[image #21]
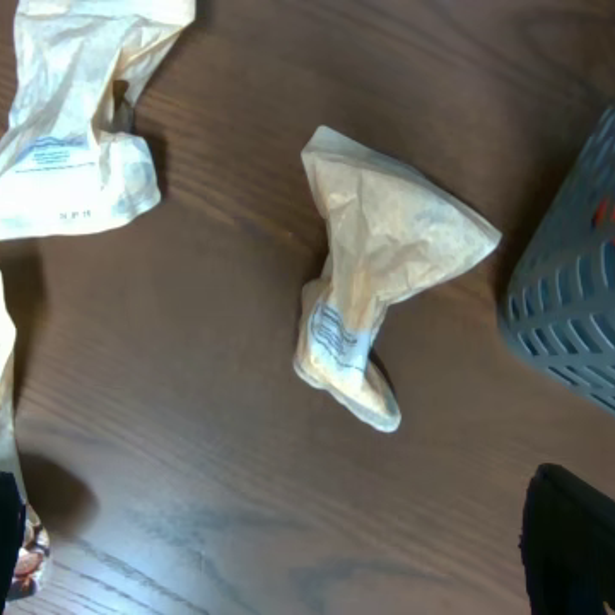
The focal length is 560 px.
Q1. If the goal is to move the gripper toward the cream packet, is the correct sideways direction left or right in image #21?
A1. right

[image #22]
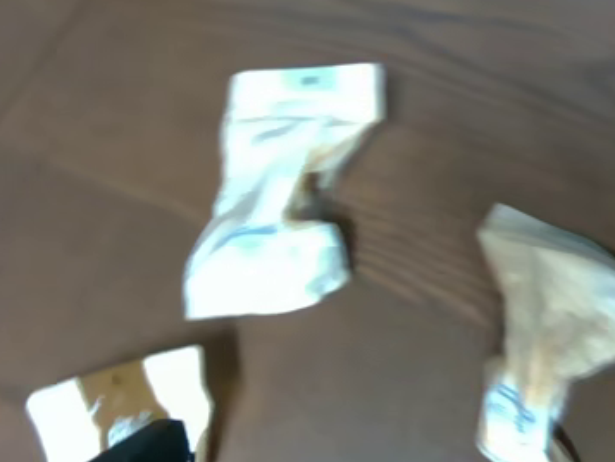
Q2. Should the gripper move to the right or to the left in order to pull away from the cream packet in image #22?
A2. left

